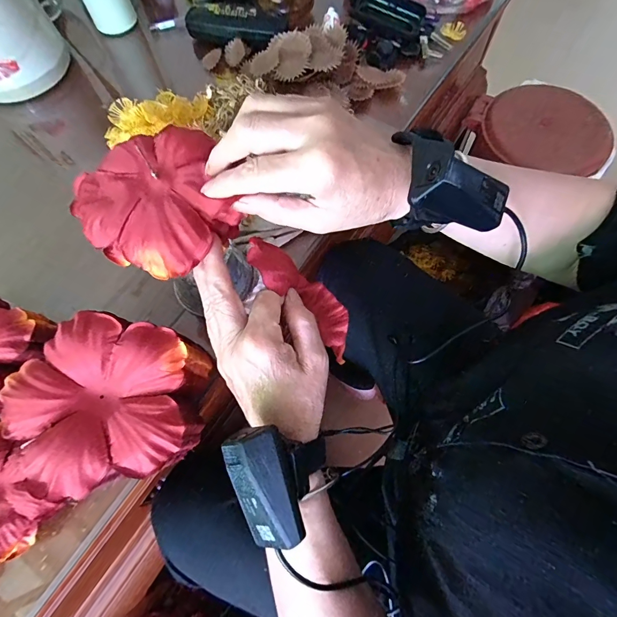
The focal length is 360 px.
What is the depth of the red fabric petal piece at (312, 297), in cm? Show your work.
Edge pixels: (250, 240), (346, 339)
True span ≈ 11.1 cm
Apparent span = √((346 − 250)² + (339 − 240)²) = 138 px
Depth = focal length × true span ÷ apparent span = 360 × 11.1 ÷ 138 = 29.0 cm
